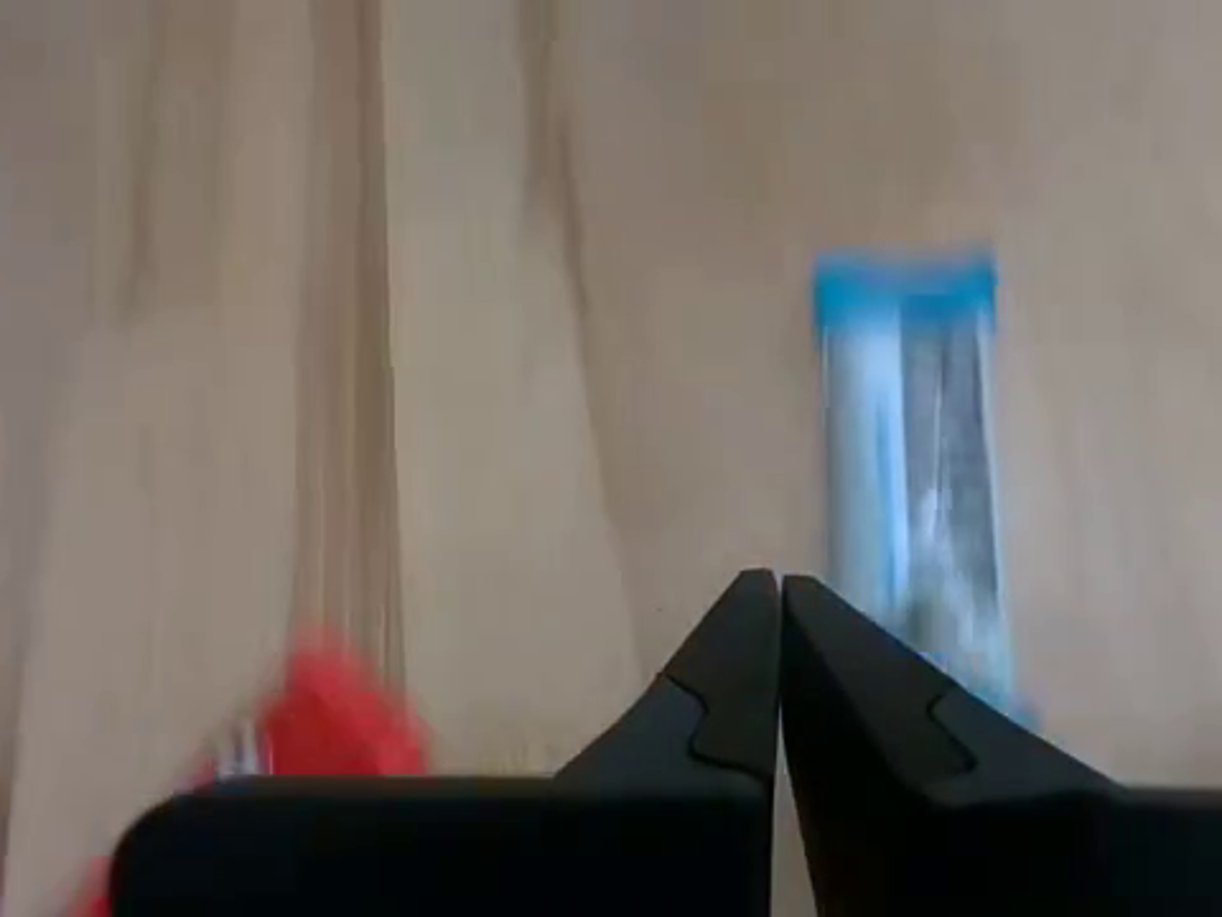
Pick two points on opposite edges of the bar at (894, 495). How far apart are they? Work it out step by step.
Actual size ≈ 3.0 cm
Edge pixels: (826, 502), (996, 487)
Size in the image = √((996 - 826)² + (502 - 487)²) = 171 px
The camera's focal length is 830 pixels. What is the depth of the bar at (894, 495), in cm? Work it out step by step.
Depth = focal length · actual size / size in the image = 830 · 3.0 / 171 = 14.6 cm
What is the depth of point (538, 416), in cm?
17.1
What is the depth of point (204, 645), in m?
0.173
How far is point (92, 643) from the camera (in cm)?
18.0
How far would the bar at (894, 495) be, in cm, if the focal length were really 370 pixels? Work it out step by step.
Depth = focal length · actual size / size in the image = 370 · 3.0 / 171 = 6.5 cm
